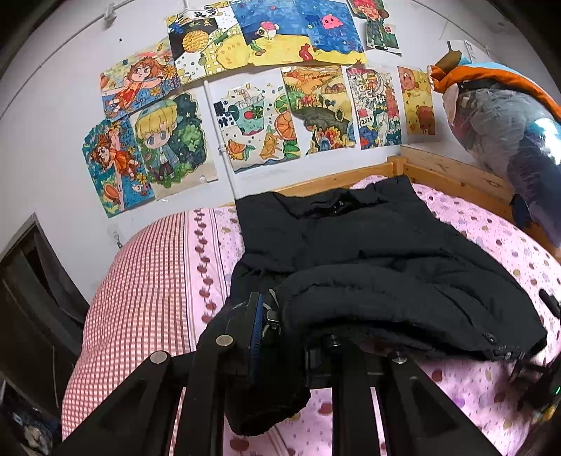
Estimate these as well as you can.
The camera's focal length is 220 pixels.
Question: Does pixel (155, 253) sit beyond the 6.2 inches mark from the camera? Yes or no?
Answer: yes

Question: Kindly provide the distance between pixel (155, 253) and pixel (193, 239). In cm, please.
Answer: 8.3 centimetres

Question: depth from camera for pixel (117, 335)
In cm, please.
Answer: 22.3 centimetres

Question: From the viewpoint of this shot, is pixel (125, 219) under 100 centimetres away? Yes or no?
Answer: yes

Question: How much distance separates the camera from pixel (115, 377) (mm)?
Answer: 172 millimetres

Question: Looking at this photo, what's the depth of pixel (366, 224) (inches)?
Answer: 15.0 inches

